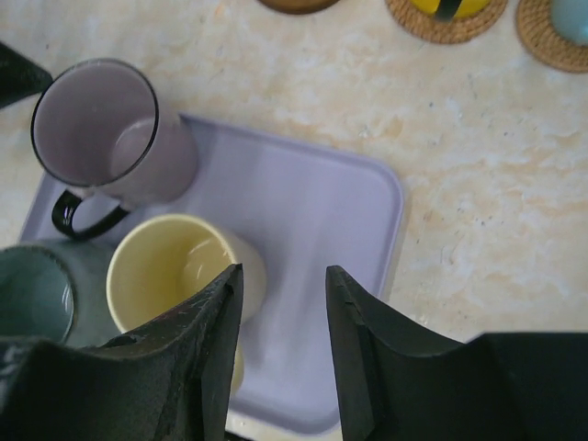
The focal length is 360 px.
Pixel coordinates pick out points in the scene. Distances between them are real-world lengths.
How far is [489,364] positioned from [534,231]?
0.301 m

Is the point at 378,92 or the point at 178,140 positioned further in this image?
the point at 378,92

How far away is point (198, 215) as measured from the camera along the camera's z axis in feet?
1.008

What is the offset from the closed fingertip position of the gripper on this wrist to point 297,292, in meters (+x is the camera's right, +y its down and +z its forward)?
(0.006, 0.036, 0.142)

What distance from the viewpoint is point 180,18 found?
0.340m

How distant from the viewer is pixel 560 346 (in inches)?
1.31

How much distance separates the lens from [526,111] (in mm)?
298

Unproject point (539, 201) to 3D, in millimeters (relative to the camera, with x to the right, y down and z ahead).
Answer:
(198, -17, 287)

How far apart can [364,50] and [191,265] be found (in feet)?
0.788

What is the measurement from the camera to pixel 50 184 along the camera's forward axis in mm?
325

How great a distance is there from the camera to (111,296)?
206 mm

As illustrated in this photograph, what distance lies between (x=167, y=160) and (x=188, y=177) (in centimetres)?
4.8

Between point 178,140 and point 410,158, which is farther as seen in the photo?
point 410,158

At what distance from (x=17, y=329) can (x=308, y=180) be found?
24.1 cm

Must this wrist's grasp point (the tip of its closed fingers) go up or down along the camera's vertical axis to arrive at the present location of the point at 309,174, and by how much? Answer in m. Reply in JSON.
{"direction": "up", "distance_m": 0.062}

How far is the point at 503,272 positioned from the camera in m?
0.281

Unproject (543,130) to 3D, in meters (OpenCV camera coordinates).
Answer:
(0.207, -0.077, 0.295)

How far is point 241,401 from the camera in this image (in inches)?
11.11

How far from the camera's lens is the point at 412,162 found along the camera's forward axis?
0.986 feet

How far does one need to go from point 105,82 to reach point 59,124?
0.146 feet

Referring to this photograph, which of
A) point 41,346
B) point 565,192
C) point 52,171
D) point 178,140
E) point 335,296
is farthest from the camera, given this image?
point 565,192

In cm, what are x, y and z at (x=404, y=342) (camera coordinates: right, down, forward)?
(2.2, 2.4, 7.2)

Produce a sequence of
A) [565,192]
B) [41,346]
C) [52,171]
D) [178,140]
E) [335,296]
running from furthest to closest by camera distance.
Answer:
[565,192] > [178,140] > [52,171] > [335,296] > [41,346]

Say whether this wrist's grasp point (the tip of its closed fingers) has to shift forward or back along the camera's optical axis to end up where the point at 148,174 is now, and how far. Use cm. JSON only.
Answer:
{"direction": "forward", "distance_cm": 9.2}

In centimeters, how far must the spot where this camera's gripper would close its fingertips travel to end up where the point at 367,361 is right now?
7.9

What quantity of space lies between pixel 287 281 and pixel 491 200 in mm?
178
